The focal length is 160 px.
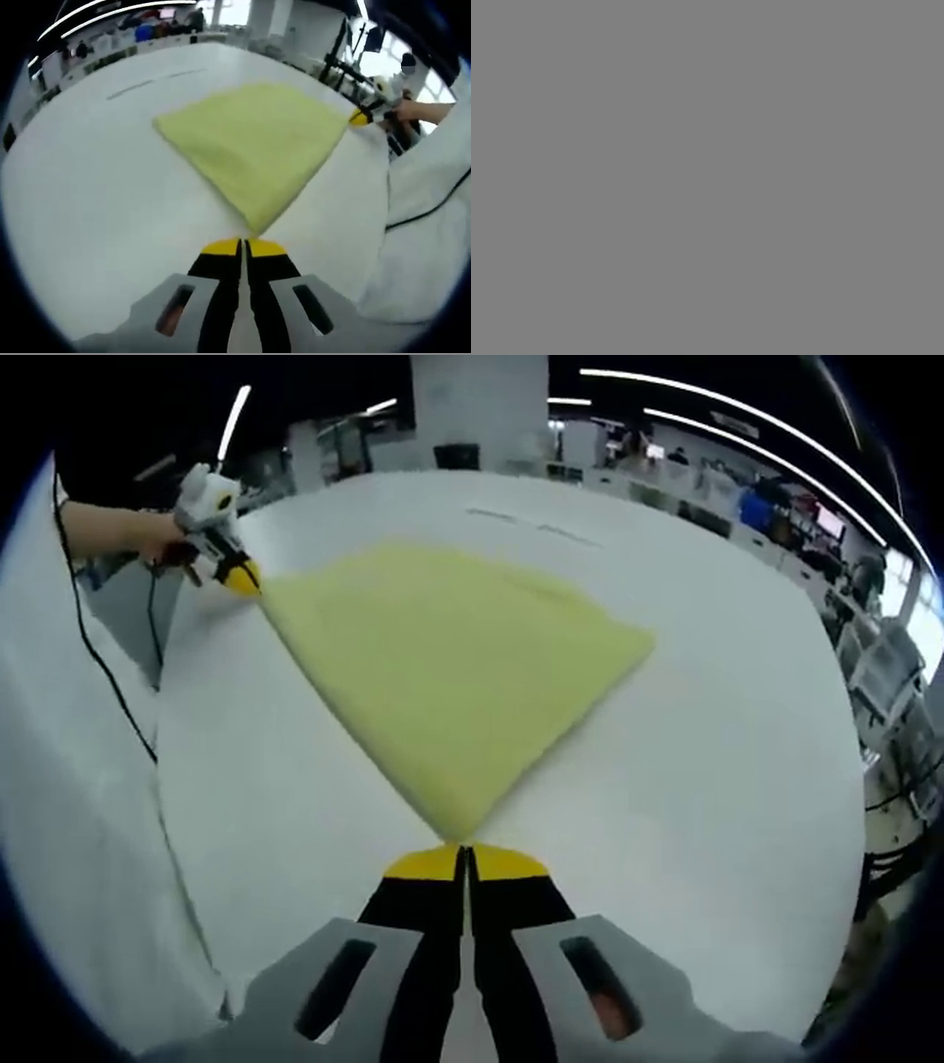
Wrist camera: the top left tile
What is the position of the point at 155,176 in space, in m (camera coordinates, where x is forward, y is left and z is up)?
(0.150, 0.093, -0.005)

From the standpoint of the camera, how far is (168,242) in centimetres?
11.4

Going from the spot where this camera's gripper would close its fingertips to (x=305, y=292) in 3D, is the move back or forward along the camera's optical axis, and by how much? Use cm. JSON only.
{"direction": "back", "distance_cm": 7.0}

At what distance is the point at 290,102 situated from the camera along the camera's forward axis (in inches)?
12.00

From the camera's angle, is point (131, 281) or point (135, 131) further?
point (135, 131)

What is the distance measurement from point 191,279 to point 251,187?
0.370 feet

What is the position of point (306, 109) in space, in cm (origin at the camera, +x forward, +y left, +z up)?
(30.3, -14.1, 13.7)

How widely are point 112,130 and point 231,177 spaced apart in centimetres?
20.8

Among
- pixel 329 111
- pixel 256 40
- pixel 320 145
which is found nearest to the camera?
pixel 320 145

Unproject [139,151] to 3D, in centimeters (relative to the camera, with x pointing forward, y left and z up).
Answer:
(16.5, 12.9, 2.6)

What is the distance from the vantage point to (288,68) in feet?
1.854

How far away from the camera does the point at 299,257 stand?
4.92 inches

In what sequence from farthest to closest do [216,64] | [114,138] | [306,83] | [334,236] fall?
[306,83], [216,64], [114,138], [334,236]

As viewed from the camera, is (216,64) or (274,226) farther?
(216,64)

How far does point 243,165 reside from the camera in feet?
0.577

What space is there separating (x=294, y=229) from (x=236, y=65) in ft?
1.692

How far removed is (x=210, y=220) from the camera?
0.135 meters

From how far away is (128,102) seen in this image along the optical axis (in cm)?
22.8

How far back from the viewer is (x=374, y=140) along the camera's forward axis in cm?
32.6

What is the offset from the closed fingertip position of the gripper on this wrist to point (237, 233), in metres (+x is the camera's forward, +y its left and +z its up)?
(0.007, 0.001, -0.003)

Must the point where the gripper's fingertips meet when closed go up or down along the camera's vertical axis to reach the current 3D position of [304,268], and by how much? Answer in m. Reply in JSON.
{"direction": "down", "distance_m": 0.039}

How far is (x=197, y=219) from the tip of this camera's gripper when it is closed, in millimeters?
39

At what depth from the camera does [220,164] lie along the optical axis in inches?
6.66

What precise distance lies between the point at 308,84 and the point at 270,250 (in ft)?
1.821

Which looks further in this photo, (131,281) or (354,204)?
(354,204)

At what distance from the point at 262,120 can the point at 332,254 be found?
20.8 centimetres

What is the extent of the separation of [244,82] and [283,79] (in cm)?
17.1
